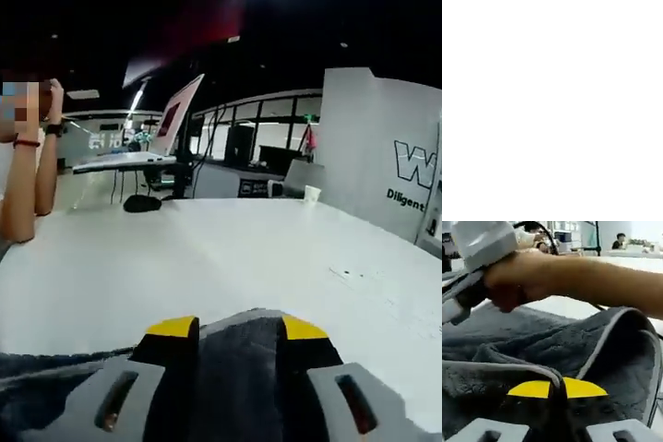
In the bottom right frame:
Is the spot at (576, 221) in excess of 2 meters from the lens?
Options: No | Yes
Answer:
Yes
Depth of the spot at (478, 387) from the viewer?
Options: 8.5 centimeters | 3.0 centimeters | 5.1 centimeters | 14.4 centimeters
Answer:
14.4 centimeters
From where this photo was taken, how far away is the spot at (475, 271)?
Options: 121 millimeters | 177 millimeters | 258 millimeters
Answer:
177 millimeters
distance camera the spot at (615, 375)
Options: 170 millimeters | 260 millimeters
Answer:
170 millimeters
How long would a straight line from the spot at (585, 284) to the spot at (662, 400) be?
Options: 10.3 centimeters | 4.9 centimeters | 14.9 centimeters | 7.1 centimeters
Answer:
14.9 centimeters
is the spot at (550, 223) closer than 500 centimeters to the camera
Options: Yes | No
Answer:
Yes
